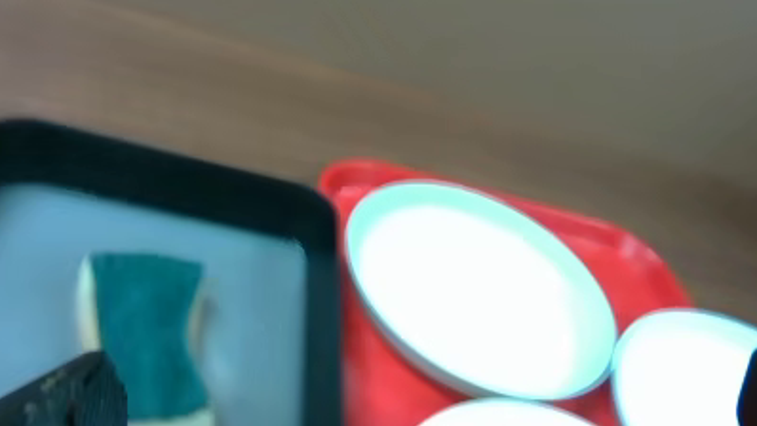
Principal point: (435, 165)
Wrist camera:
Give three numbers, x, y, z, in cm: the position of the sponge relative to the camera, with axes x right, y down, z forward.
[-12.9, 5.4, 26.8]

